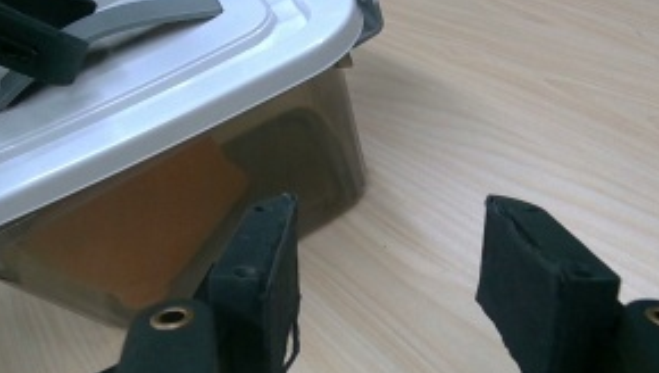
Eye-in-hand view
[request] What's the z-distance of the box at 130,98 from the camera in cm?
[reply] 22.2cm
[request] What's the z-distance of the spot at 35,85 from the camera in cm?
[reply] 25.1cm
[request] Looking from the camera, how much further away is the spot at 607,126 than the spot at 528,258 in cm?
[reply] 22.9cm
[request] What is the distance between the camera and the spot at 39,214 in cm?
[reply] 21.8cm
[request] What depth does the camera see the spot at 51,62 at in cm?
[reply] 21.8cm
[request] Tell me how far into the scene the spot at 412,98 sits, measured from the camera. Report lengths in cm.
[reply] 37.2cm
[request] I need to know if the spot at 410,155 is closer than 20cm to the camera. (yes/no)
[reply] No
